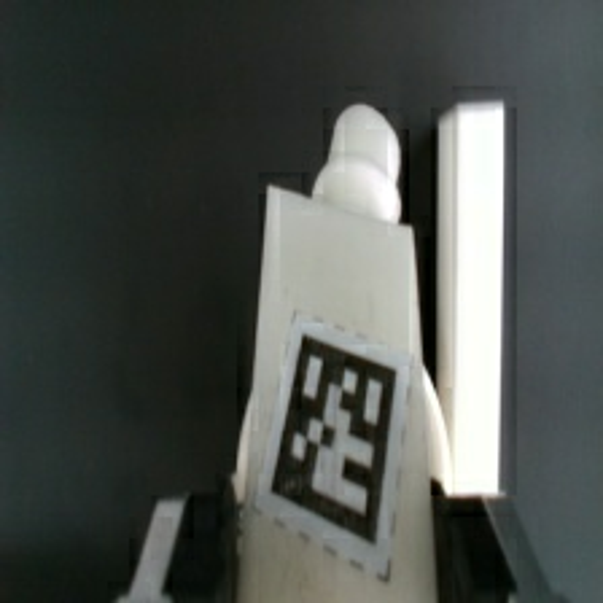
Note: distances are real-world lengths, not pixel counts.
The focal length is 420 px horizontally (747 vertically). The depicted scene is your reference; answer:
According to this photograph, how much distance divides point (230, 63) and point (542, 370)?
0.613 feet

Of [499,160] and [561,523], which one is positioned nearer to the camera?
[499,160]

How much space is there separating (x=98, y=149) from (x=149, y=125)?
28 millimetres

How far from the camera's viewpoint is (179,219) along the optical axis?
8.74 inches

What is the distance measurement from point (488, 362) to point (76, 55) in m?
0.220

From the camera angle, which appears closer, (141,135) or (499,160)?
(499,160)

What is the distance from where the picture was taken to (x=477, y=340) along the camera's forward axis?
0.649ft

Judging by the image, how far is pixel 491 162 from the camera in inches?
7.43

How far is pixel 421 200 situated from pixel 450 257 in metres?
0.027

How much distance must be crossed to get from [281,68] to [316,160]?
3.1cm

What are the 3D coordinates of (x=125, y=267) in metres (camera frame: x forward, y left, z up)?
(0.224, 0.095, 0.008)

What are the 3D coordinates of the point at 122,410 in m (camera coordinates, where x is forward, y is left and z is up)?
(0.230, 0.099, -0.035)

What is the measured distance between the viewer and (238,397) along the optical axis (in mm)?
229

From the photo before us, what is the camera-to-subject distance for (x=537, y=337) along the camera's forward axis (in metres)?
0.225

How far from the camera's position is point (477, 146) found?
0.618 feet

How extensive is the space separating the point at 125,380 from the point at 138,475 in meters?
0.030

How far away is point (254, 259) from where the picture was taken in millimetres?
223

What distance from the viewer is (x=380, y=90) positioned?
217mm

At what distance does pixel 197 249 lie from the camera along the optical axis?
223mm

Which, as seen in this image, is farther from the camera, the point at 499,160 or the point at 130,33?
the point at 130,33

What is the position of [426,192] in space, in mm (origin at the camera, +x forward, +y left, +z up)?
(220, -62, 30)
